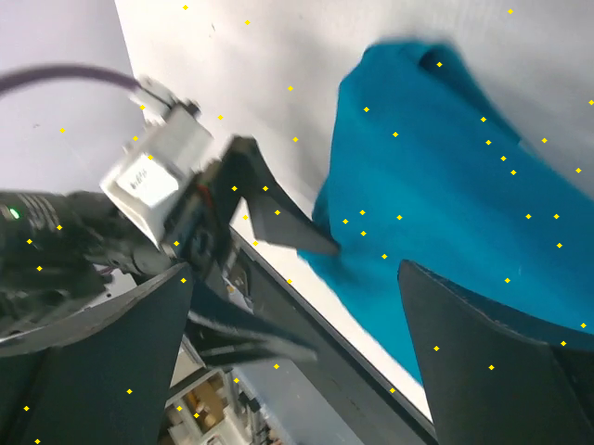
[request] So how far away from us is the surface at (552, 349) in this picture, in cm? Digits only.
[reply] 6.0
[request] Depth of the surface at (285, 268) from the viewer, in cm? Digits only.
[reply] 43.5
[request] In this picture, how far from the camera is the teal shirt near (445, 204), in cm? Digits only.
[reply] 20.1
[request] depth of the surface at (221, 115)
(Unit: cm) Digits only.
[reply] 40.1
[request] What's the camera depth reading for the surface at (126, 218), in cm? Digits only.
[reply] 23.1
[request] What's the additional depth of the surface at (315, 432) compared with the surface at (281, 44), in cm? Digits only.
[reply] 31.8
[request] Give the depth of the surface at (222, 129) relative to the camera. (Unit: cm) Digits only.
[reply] 41.2
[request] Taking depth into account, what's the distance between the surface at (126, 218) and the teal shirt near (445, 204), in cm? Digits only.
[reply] 19.4
